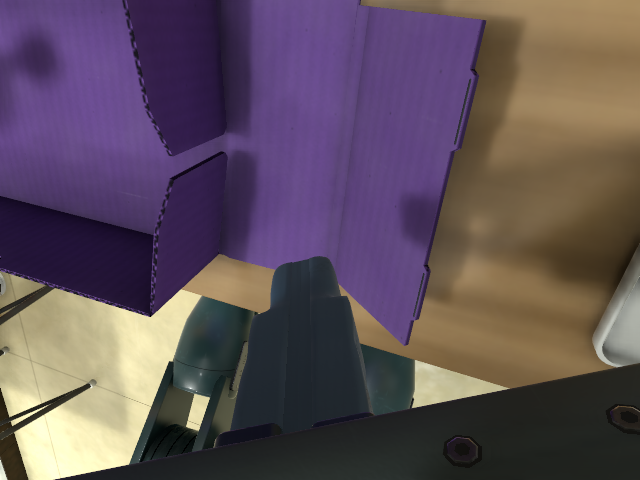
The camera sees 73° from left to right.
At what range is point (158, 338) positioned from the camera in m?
1.597

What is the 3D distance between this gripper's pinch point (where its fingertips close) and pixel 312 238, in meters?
0.131

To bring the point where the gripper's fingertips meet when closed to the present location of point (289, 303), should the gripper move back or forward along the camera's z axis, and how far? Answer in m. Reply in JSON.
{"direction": "back", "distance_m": 0.030}

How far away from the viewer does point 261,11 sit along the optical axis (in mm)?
234

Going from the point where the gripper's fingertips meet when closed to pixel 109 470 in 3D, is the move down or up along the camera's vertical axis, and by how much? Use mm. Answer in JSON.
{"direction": "down", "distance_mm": 19}

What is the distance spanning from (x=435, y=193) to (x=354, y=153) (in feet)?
0.224

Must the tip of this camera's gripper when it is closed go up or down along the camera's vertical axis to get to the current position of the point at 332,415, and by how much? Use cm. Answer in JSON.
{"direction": "down", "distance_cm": 1.7}

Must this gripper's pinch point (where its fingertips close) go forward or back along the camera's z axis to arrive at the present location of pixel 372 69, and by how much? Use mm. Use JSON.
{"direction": "forward", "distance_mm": 70}

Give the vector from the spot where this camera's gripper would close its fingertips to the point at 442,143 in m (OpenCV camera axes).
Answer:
(0.057, -0.057, 0.034)

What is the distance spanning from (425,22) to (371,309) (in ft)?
0.498

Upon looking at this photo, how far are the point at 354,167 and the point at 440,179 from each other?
0.227 feet

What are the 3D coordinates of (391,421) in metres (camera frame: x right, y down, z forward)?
(0.010, 0.026, 0.061)

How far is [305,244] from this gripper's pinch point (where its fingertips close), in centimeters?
13.5

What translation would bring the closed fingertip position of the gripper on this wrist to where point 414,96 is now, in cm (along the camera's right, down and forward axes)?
(4.8, -8.1, 4.5)

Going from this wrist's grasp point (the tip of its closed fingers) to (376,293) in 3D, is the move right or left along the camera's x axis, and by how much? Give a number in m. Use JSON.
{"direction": "right", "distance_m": 0.037}

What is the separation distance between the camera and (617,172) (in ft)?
0.706

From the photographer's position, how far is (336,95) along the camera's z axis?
240 mm

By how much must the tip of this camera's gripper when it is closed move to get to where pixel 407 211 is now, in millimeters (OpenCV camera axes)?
(48, -30, 61)

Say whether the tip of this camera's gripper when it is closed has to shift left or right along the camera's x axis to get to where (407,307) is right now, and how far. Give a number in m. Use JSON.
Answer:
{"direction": "right", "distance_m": 0.050}

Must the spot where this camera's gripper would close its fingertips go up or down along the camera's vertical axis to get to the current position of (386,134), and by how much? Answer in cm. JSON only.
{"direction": "up", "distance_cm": 6.9}
